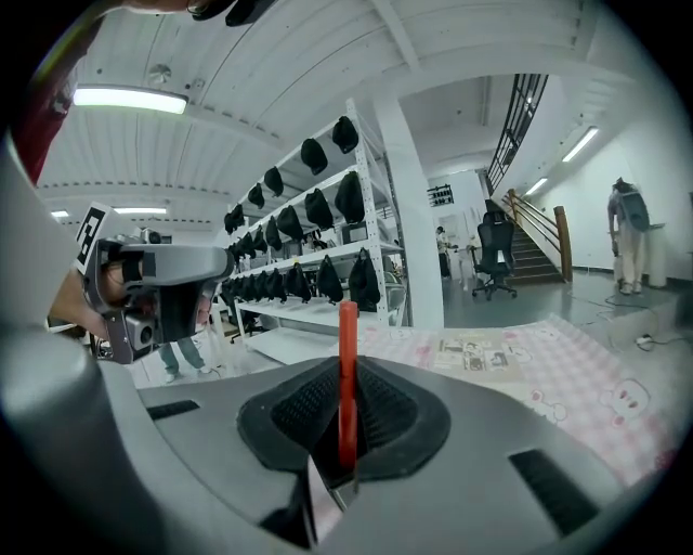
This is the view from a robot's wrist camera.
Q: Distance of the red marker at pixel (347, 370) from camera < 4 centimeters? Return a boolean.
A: false
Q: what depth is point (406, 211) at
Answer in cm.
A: 111.3 centimeters
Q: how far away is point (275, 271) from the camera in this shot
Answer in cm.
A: 122.7 centimeters
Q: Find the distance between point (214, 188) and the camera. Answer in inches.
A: 97.7 inches
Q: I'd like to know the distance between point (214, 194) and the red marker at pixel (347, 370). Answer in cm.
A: 420.1 centimeters
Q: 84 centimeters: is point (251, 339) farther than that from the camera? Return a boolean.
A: true
